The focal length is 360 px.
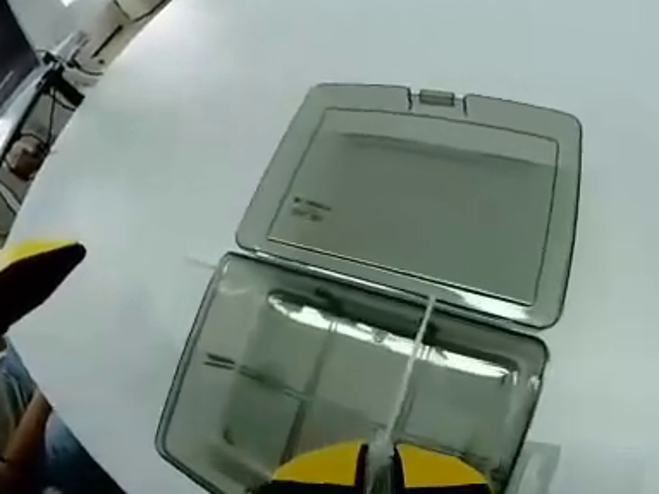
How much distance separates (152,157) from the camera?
1.122 feet

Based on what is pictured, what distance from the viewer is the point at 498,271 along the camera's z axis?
0.491 ft

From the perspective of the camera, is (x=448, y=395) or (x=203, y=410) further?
(x=203, y=410)

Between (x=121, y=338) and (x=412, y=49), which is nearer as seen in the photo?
(x=121, y=338)

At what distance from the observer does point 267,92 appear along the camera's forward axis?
31.5cm

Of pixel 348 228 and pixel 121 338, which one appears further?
pixel 121 338

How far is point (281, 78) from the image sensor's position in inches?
12.52

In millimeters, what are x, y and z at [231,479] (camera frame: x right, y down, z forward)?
(-63, 136, 179)

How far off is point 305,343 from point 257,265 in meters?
0.052

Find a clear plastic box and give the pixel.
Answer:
(286, 396)

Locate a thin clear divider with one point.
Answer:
[408,372]

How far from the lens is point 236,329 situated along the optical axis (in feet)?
0.659

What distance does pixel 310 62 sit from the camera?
0.314 metres

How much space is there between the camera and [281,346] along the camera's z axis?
0.666 ft

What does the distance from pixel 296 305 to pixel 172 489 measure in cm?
15.7

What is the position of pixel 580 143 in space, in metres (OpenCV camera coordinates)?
(0.124, -0.056, 0.146)

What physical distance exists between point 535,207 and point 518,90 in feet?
0.413

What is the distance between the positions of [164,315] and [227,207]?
0.308 feet

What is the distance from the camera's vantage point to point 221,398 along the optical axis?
7.73 inches
